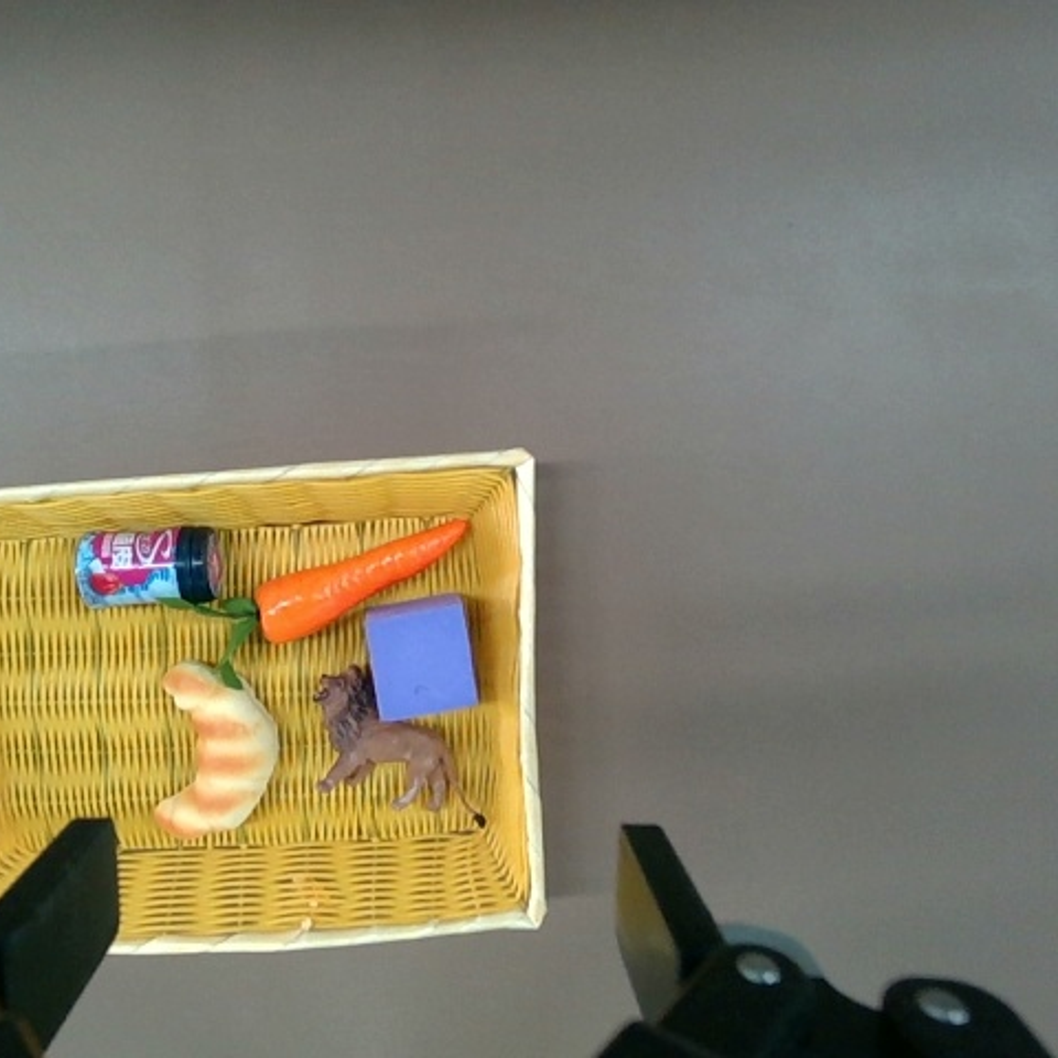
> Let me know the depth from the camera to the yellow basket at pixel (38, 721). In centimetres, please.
roughly 56.8 cm
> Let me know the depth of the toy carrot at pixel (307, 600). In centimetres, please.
roughly 52.7 cm
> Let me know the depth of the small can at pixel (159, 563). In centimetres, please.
roughly 51.0 cm
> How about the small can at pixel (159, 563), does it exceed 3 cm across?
yes
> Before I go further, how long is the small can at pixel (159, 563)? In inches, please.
roughly 3.4 in
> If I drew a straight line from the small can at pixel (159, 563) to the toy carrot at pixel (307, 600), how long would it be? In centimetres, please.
roughly 9.1 cm
